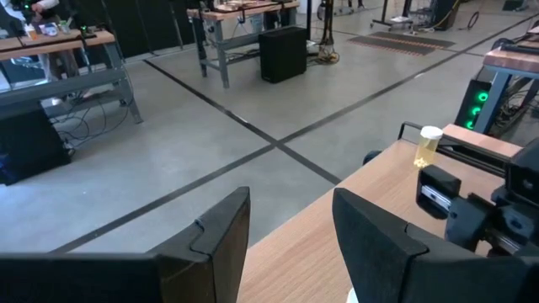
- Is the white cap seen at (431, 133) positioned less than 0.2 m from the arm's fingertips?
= no
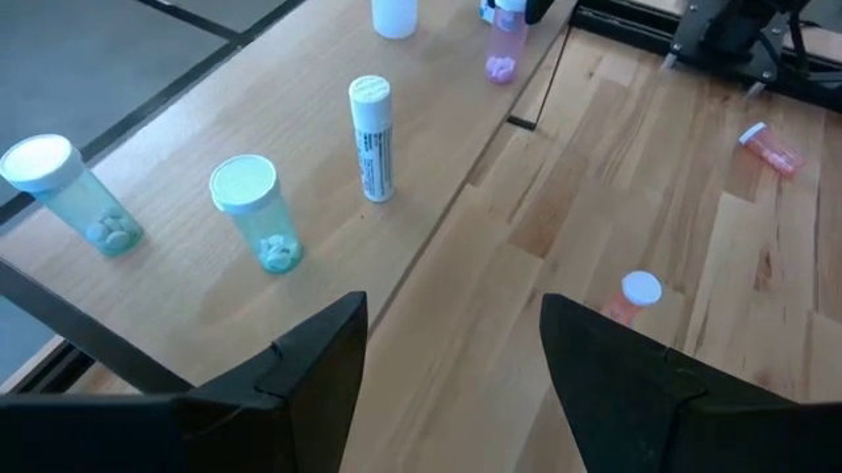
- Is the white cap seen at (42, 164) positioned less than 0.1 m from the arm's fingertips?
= no
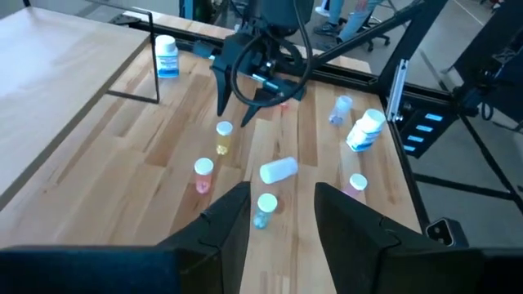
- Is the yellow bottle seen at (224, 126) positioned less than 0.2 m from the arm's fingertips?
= no
